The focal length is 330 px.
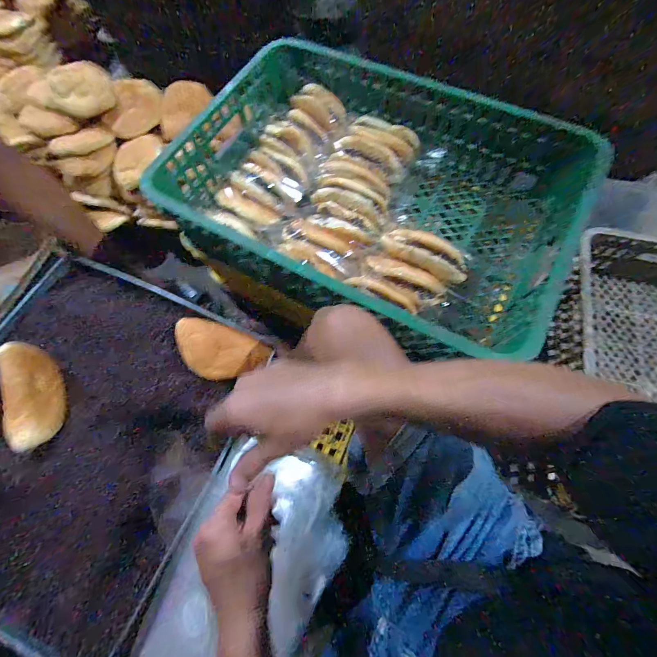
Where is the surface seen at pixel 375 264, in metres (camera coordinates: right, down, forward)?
(0.074, -0.101, 0.513)

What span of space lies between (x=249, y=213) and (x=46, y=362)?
0.382 metres

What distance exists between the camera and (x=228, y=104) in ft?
1.924

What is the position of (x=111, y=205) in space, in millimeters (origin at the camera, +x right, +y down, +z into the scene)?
(-545, -309, 818)

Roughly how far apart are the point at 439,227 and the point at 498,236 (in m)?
0.110

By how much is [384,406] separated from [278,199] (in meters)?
0.412

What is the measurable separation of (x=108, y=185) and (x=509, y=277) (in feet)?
3.048

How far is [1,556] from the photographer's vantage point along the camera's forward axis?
38.8 cm

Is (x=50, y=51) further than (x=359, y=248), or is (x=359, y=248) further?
(x=50, y=51)

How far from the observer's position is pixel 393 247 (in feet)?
1.646

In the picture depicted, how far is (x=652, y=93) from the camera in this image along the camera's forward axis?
0.362 metres

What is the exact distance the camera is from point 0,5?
992mm

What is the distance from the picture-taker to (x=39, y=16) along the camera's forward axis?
1.029m

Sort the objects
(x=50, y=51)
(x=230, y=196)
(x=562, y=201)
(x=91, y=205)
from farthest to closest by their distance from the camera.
1. (x=50, y=51)
2. (x=91, y=205)
3. (x=230, y=196)
4. (x=562, y=201)

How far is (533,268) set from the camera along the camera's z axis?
0.537 meters

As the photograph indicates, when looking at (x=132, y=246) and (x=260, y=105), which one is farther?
(x=132, y=246)

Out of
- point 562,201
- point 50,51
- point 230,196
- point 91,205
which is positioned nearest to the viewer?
point 562,201

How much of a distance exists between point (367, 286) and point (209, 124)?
413 mm

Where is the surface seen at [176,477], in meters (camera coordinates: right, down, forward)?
(-0.252, 0.246, 0.539)

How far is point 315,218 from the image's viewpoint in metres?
0.553

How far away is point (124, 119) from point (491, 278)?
0.937m

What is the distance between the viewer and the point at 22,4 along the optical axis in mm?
1019

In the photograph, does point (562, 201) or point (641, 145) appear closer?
point (641, 145)
